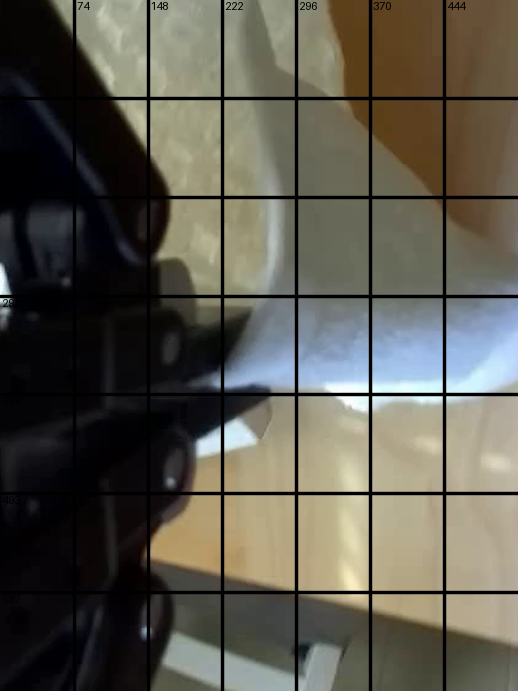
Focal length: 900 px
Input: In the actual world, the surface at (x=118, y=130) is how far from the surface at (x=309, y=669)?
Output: 1.059m
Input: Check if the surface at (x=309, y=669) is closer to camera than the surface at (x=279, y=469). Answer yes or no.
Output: no
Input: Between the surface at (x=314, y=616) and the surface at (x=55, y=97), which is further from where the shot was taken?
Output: the surface at (x=314, y=616)
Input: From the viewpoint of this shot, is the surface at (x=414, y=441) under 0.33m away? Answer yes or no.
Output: no
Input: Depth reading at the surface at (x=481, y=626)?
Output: 0.504m
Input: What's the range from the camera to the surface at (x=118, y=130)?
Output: 0.113m
